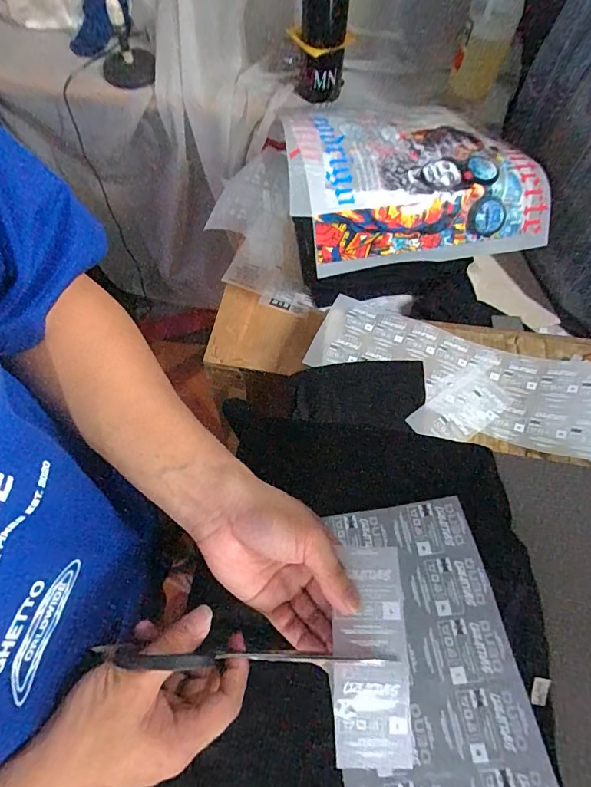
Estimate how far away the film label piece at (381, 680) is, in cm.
30.5
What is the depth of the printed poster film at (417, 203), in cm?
68.5
